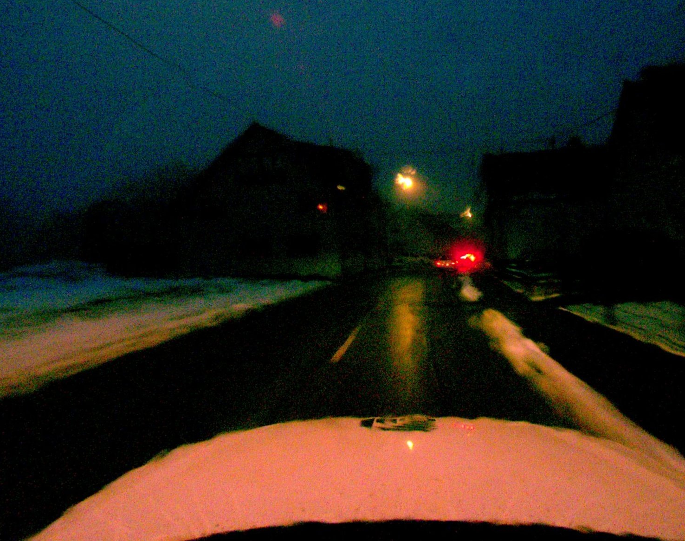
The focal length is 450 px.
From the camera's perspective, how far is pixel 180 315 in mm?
10120

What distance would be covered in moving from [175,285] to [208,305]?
410 cm

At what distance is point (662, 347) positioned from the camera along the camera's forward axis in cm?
570

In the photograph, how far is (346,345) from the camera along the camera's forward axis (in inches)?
292

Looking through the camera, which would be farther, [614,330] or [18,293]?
[18,293]

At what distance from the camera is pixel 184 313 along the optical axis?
33.7 ft

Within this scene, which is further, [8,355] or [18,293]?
[18,293]

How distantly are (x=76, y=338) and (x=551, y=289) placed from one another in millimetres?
11720

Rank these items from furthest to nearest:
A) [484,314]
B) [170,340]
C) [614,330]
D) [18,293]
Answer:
[18,293] → [484,314] → [170,340] → [614,330]

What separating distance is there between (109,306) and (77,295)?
1.53m

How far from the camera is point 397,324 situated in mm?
9257

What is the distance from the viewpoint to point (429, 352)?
6813 mm

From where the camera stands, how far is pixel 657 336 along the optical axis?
6.09 meters

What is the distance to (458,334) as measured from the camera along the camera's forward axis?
26.3ft

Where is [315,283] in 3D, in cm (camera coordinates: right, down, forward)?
(-98, 53, 2014)

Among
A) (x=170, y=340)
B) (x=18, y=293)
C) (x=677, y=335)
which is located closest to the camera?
(x=677, y=335)

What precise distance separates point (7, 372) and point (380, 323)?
19.8ft

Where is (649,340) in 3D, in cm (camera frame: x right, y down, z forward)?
(449, 101, 612)

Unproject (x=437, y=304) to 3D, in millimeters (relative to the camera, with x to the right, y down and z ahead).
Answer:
(2890, 961, 12924)

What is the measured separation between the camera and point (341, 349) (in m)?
7.17

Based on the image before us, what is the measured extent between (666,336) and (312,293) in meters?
12.1

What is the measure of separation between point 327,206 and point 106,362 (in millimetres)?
22993

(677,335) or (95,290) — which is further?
(95,290)
